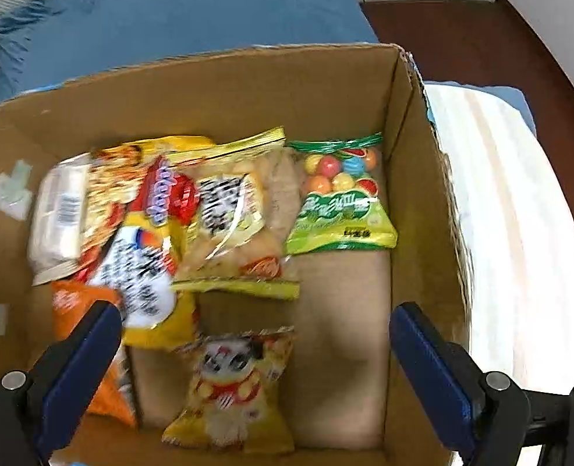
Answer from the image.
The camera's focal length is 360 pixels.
Euclidean distance the cardboard box at x=199, y=84 to the small yellow panda bag at x=234, y=392 (millimetres):
195
real distance the spot at x=209, y=325 to the spot at x=338, y=66 (millimetres):
190
distance camera to the cardboard box at x=199, y=84 (millimetres):
209
